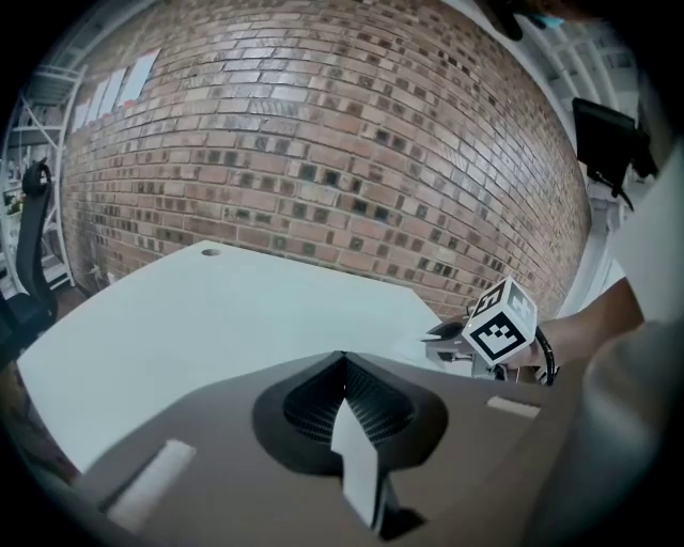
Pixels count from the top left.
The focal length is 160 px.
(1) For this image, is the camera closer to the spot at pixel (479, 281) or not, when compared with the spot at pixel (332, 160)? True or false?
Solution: false
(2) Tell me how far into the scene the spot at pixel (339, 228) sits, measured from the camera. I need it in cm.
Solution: ~51.8 cm
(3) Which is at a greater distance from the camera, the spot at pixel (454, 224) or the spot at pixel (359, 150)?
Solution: the spot at pixel (454, 224)
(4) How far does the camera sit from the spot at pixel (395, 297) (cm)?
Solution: ~49.3 cm
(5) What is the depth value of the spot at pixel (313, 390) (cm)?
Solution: ~6.8 cm
